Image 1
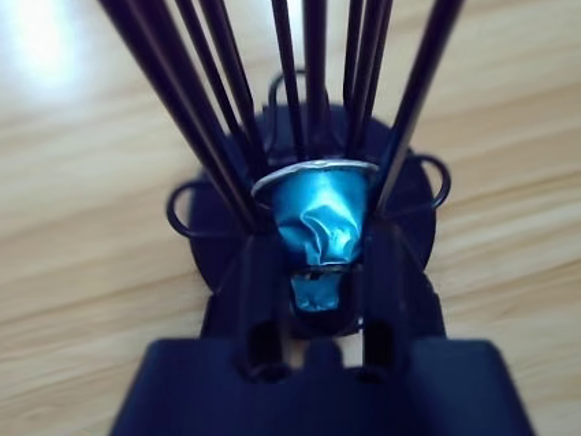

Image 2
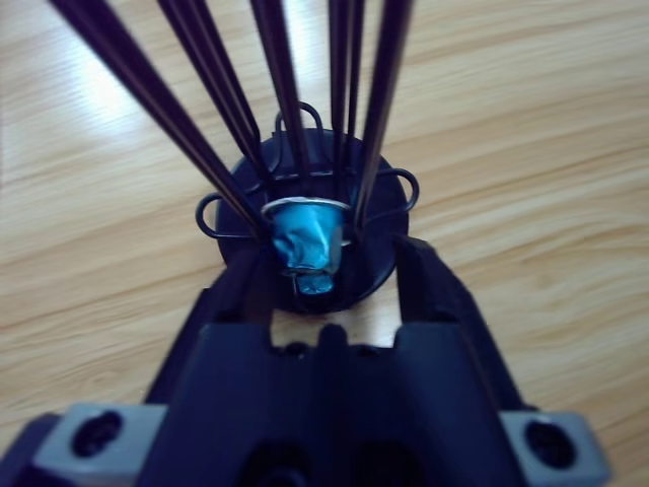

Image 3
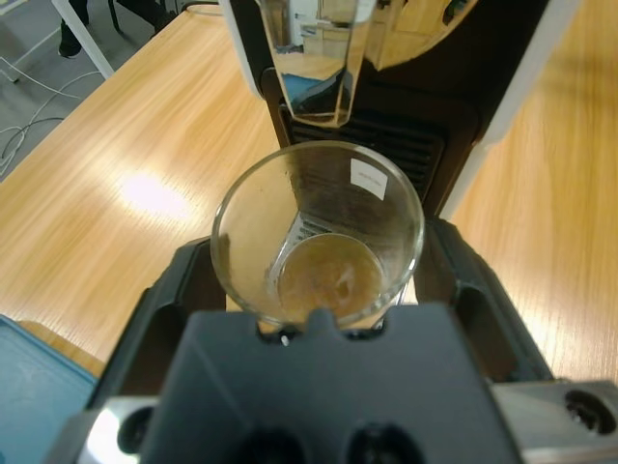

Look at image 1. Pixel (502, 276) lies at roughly 171 mm from the camera.
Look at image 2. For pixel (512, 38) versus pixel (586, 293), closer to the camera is pixel (586, 293).
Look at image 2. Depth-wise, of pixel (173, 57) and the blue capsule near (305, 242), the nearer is the blue capsule near (305, 242).
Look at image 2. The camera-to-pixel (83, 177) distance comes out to 185 mm.
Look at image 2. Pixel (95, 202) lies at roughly 182 mm from the camera.
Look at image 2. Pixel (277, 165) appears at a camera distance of 173 mm.
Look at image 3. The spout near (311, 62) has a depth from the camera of 66 mm.
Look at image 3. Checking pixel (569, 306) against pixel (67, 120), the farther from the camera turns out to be pixel (67, 120).
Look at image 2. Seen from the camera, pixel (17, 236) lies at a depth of 178 mm.
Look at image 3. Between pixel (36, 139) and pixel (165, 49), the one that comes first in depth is pixel (165, 49).
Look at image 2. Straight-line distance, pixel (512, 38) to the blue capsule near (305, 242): 215 mm.
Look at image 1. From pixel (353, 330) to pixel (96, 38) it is 199 mm.
